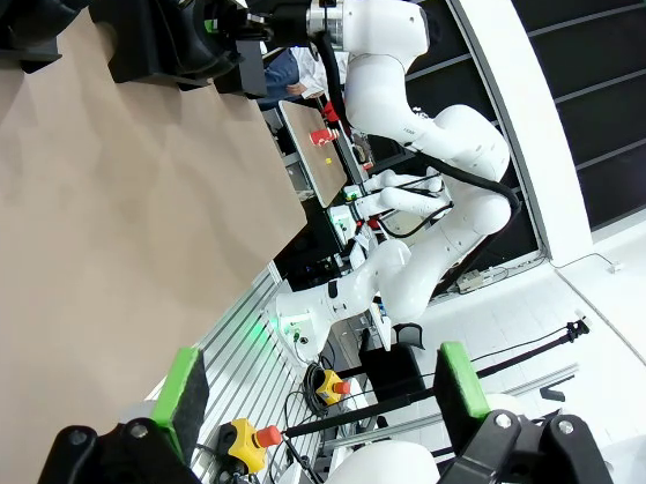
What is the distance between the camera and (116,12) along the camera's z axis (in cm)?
51.2

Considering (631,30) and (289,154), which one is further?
(631,30)

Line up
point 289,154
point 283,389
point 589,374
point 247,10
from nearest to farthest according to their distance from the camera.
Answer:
point 247,10
point 283,389
point 289,154
point 589,374

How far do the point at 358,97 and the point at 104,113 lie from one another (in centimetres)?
36.0

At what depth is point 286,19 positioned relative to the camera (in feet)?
1.839

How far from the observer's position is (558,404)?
2.267 meters

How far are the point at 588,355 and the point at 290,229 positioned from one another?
8.949 feet

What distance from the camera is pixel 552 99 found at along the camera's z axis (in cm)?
366.0

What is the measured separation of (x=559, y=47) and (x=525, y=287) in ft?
8.282

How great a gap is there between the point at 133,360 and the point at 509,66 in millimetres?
4306

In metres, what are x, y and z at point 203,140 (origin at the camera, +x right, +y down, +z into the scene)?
(-0.231, -0.197, 0.776)

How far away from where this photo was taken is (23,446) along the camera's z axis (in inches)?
9.42

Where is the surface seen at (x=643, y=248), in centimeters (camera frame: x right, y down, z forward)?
(319.2, 7.6, 332.4)

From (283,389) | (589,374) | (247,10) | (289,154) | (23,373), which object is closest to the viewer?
(23,373)

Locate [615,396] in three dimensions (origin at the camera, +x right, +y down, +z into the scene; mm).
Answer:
(1922, 1024, 2152)

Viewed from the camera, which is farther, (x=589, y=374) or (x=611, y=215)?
(x=611, y=215)

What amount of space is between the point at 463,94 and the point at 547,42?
1091 mm

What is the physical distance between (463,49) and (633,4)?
7.084 ft

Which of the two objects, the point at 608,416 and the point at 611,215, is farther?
the point at 611,215

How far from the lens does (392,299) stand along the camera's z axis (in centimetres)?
100.1

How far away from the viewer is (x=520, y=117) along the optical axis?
3.777 meters

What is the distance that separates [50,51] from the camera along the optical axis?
33.3 cm

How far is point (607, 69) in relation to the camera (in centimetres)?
344.0
